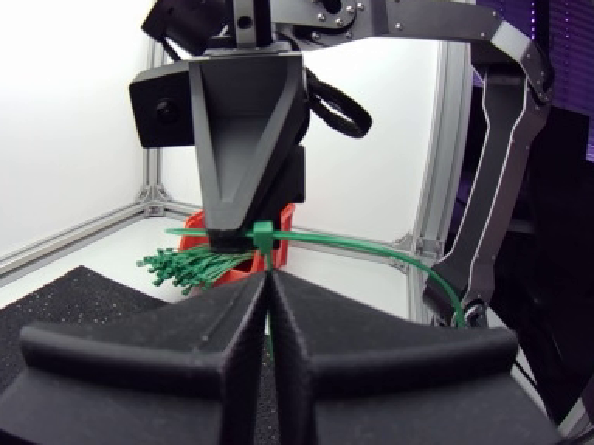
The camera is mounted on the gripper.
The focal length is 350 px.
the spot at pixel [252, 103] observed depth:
139 millimetres
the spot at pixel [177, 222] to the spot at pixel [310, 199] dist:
356 millimetres
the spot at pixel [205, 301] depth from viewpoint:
71 millimetres
